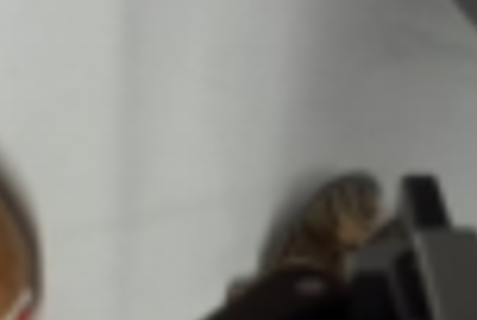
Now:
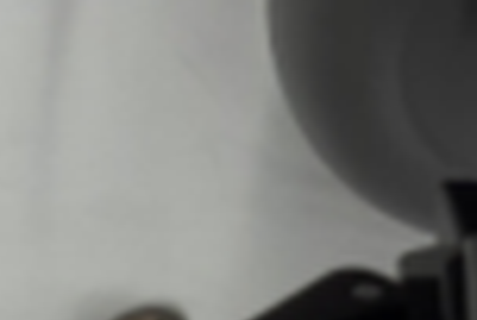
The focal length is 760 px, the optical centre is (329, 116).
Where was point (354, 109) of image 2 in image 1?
out of view
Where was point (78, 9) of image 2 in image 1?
out of view
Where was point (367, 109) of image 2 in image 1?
out of view
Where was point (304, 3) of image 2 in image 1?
out of view
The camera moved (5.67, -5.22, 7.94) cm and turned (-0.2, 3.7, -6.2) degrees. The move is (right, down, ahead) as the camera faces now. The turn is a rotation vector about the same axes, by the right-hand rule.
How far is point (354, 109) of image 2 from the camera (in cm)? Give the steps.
Match in image 1: out of view, so can't triangulate
Depth by eye ≈ 24.6 cm
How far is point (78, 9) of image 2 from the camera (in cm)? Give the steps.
Match in image 1: out of view, so can't triangulate
Depth by eye ≈ 28.6 cm
